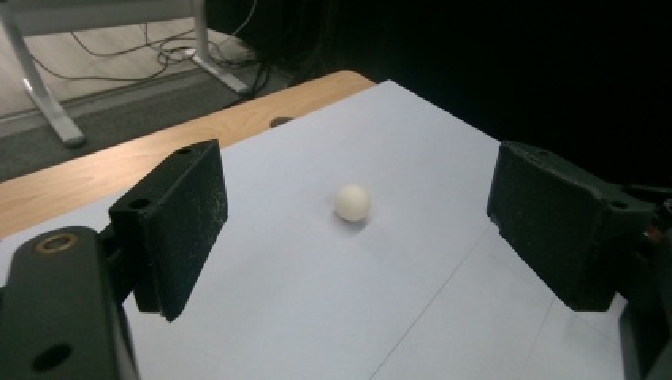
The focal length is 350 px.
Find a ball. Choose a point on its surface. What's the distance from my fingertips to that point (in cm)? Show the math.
Where the fingertips would meet: pixel (350, 175), depth: about 10.8 cm
Ball: pixel (354, 203), depth: about 36.0 cm
Ahead = object depth - fingertip depth = 36.0 - 10.8 = 25.2 cm
Right of the fingertips: about 1.5 cm
Down from the fingertips: about 1.9 cm
Total distance = sqrt(ahead^2 + right^2 + down^2) = sqrt(25.2^2 + 1.5^2 + 1.9^2) = 25.3 cm
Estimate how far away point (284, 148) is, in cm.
45.5
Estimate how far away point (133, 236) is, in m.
0.069
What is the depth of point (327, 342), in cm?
28.3
